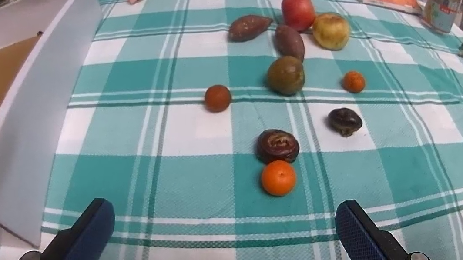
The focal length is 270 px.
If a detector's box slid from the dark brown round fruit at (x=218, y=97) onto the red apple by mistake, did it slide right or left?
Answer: right
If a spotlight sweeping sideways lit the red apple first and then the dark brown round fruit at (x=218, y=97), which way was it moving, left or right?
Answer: left
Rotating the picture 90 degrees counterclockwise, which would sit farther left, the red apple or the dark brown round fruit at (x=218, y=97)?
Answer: the red apple
